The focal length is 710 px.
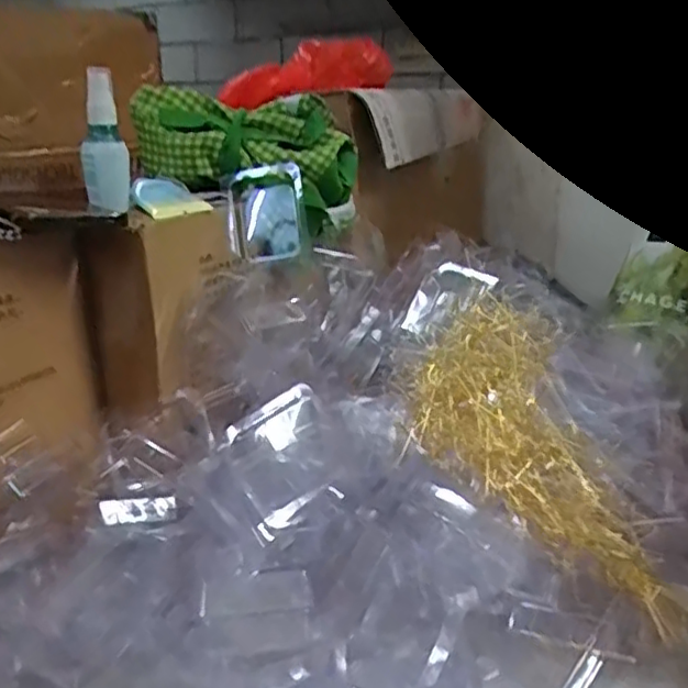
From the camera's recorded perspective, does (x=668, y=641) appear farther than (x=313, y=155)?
No

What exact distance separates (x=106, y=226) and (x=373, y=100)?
0.347 metres

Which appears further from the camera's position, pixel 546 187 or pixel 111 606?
pixel 546 187

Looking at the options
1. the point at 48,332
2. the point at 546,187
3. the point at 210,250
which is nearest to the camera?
the point at 48,332

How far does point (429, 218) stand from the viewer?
988 millimetres

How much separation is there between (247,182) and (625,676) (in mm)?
511

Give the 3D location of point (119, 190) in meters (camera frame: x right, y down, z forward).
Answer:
(-0.200, -0.136, 0.634)

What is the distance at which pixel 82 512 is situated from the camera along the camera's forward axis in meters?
0.558

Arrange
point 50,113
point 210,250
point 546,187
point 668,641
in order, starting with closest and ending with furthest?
1. point 668,641
2. point 210,250
3. point 50,113
4. point 546,187

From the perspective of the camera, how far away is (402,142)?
811 mm

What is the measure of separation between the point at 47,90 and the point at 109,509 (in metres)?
0.456

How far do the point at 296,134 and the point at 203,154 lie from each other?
93 millimetres

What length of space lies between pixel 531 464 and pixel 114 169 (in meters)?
0.424

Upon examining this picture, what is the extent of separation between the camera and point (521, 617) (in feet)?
1.582

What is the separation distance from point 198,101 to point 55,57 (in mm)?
170

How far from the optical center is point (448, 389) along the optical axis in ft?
1.603

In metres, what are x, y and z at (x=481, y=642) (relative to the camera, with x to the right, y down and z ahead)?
(0.093, 0.200, 0.478)

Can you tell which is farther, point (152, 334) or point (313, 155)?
point (313, 155)

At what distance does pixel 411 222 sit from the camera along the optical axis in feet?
3.147

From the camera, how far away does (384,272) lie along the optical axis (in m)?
0.672

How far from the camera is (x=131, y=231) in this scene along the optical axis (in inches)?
22.75

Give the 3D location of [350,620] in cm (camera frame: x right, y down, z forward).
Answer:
(0.4, 18.6, 48.0)

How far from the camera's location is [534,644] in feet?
1.562
